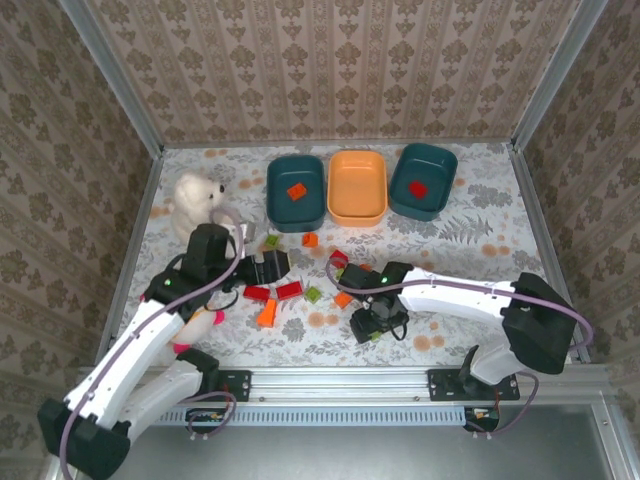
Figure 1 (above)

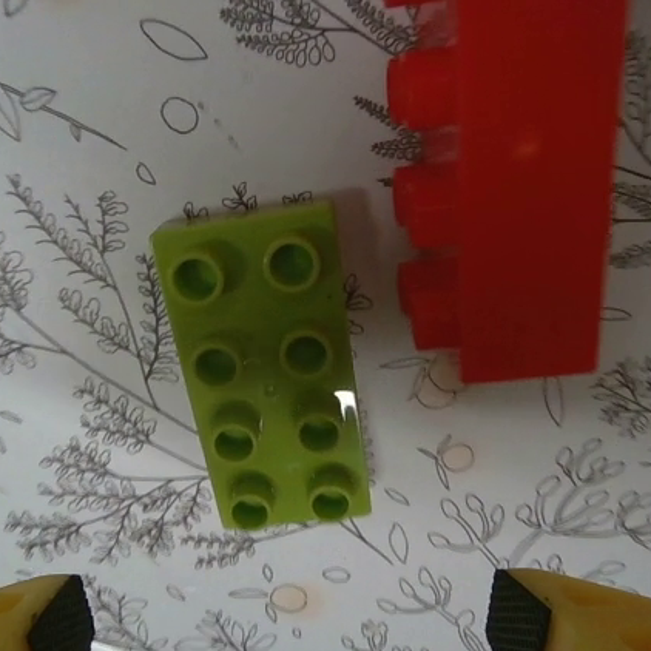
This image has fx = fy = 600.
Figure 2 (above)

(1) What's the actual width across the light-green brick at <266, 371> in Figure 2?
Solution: 0.030 meters
